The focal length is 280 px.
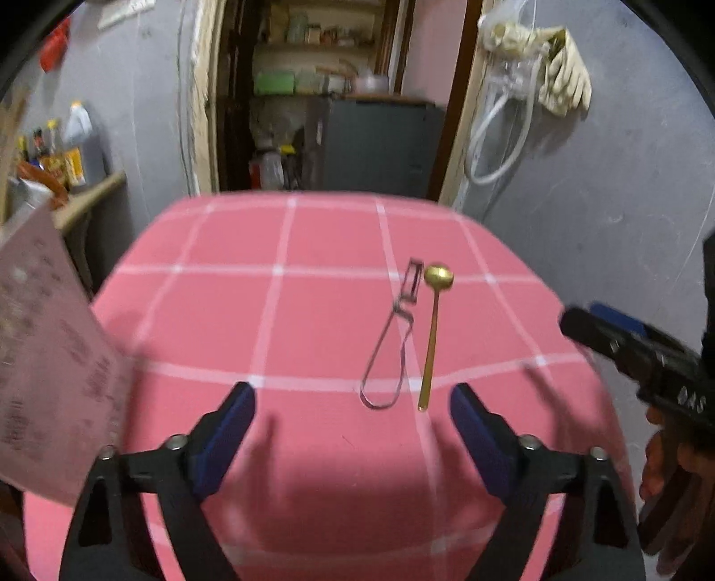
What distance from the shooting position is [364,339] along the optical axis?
196 mm

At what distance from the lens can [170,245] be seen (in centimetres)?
24.3

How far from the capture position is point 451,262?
10.51 inches

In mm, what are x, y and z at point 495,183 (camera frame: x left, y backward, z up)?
(-441, -705, 397)

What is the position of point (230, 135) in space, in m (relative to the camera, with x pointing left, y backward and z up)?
(0.613, -1.067, 0.877)

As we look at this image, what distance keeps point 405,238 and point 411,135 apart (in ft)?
3.026

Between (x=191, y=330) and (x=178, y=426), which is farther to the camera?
(x=191, y=330)

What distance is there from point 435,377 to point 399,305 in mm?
67

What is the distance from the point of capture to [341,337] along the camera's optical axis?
195 millimetres

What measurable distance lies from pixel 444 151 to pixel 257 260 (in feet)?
2.513

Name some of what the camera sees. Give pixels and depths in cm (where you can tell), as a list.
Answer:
- hose [529,111]: 42.9 cm
- open doorway [336,111]: 79.9 cm
- gold spoon [433,330]: 20.8 cm
- pink checked tablecloth [268,313]: 20.2 cm
- wire-handled metal peeler [396,339]

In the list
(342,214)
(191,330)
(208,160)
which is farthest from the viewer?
(208,160)

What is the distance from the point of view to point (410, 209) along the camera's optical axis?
32.2 cm

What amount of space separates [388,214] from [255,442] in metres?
0.269

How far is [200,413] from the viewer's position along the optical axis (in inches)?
5.48

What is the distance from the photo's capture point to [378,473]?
0.129 meters

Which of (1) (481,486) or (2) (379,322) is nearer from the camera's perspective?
(1) (481,486)

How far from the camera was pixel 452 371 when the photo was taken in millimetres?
180
